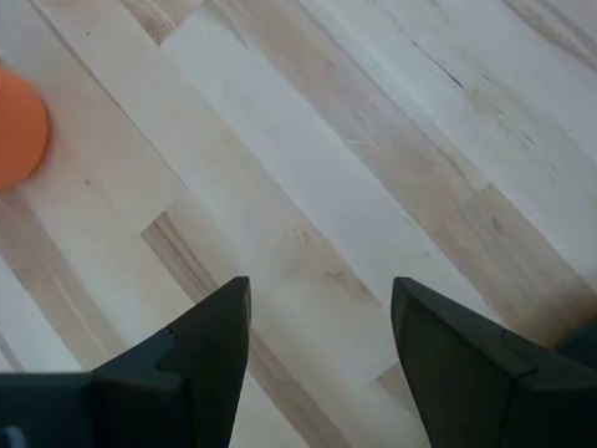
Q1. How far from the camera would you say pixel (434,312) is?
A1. 8.2 cm

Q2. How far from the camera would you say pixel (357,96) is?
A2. 23.1 cm

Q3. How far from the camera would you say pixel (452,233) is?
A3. 22.1 cm

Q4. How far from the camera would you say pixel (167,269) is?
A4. 24.9 cm

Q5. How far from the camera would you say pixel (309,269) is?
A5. 23.5 cm

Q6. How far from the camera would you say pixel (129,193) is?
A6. 25.4 cm

